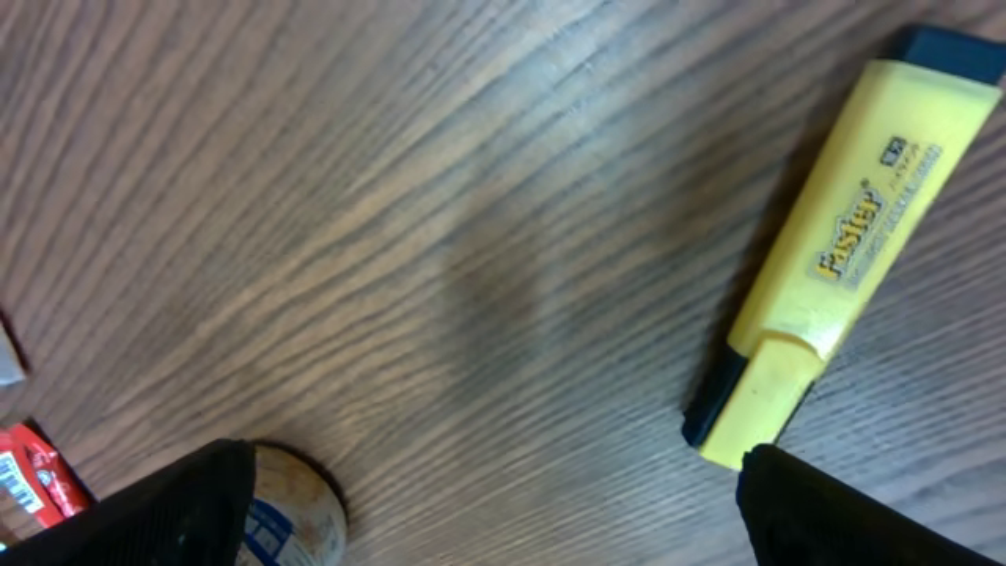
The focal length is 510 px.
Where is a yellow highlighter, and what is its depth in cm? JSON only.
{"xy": [928, 93], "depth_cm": 10.5}
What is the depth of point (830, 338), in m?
0.125
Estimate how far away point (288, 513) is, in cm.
18.3
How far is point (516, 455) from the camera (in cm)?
18.0
